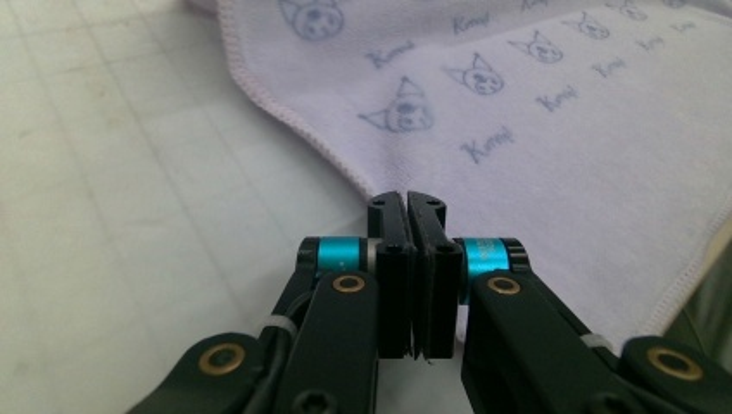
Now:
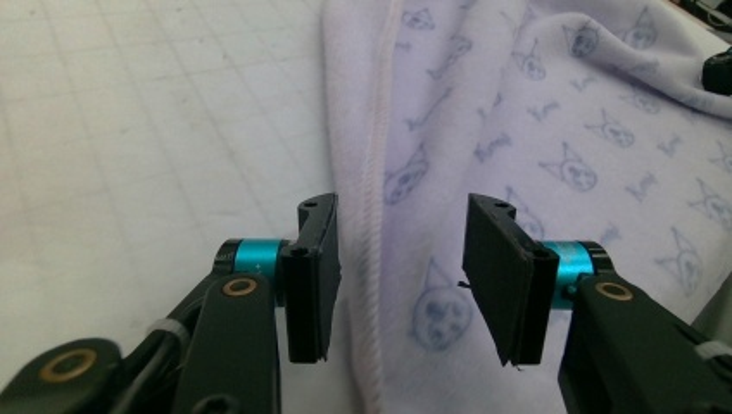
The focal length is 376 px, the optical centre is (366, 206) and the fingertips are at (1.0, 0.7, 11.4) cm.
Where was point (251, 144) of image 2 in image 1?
[180, 138]
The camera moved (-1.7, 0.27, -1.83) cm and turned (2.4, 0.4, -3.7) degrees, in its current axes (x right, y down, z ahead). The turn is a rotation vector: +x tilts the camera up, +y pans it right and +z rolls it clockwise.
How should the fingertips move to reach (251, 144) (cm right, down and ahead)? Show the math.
Same point in image 1: (180, 138)
Lens distortion: small
With the camera's turn undone = (180, 138) rotated by (-2.4, -0.4, 3.7) degrees = (182, 142)
Shift in x = 182 - 251 = -69 px
Pixels from centre = 182 - 366 = -184 px
Depth = (focal length * move right - pixels from centre * move ahead) / shift = (376 * (-1.7) - (-184) * (-1.83)) / (-69) = (-639.2 - 336.72) / (-69) = -975.92 / (-69) = 14.1 cm
Right of the camera = (x - centre x) * depth / focal length = (251 - 366) * 14.1 / 376 = -4.3 cm
Down from the camera = (y - centre y) * depth / focal length = (144 - 206) * 14.1 / 376 = -2.3 cm
From the fingertips = (right, down, depth) - fingertips = (-4.3, -2.3, 14.1) - (1.0, 0.7, 11.4) = (-5.3, -3.0, 2.7) cm
Between the fingers? no
